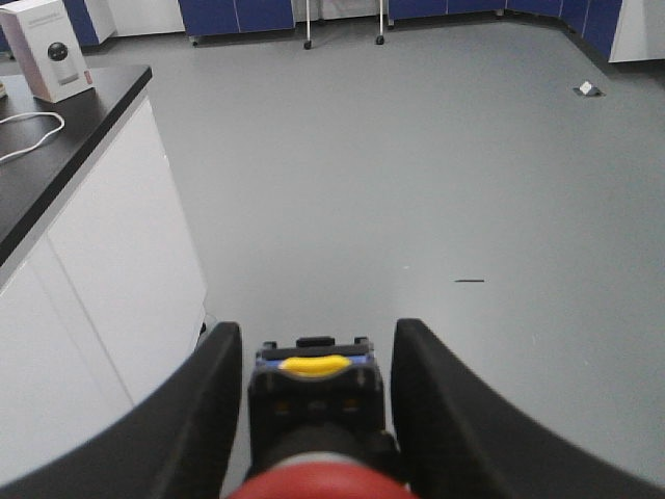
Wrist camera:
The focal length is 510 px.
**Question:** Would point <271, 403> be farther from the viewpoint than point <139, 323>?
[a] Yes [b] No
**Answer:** [b] No

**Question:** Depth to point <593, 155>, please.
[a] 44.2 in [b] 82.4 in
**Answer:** [b] 82.4 in

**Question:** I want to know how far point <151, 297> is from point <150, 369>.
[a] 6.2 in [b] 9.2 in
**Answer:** [a] 6.2 in

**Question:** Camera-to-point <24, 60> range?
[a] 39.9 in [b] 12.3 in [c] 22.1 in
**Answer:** [a] 39.9 in

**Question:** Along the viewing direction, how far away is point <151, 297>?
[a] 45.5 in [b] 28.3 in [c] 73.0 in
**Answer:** [a] 45.5 in

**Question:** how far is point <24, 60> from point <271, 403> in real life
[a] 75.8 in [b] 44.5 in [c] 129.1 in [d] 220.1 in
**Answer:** [b] 44.5 in

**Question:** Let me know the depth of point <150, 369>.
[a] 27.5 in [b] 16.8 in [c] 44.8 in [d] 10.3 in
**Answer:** [c] 44.8 in

